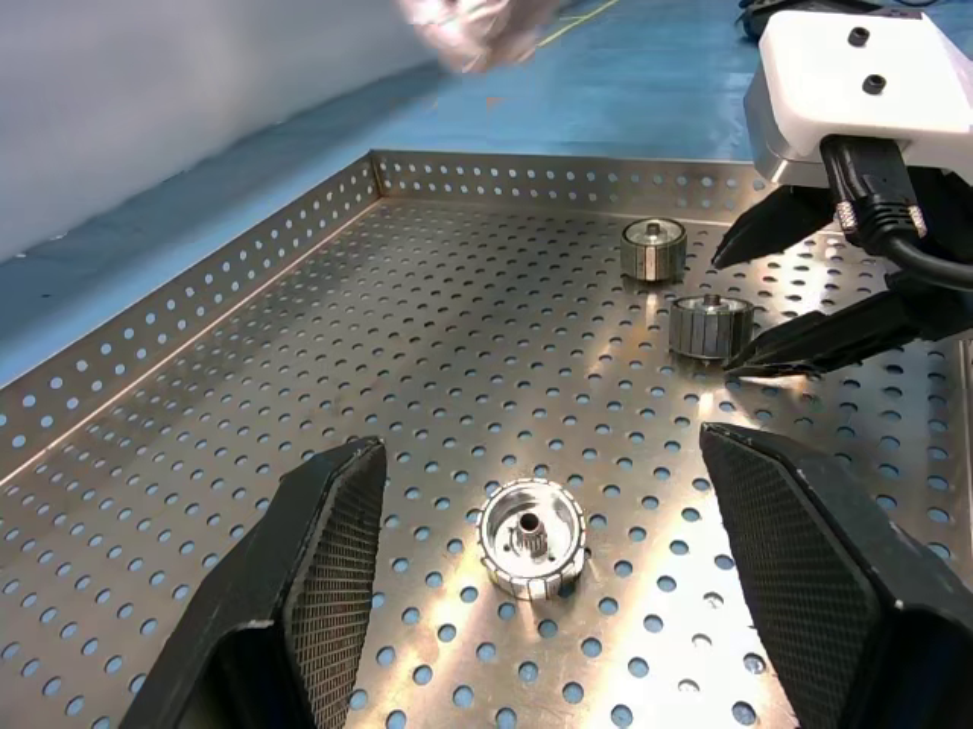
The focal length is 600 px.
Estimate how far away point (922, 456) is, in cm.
21.9
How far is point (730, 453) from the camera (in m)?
0.10
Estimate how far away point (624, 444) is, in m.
0.24
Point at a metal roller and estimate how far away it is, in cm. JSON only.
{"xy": [710, 325], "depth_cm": 25.9}
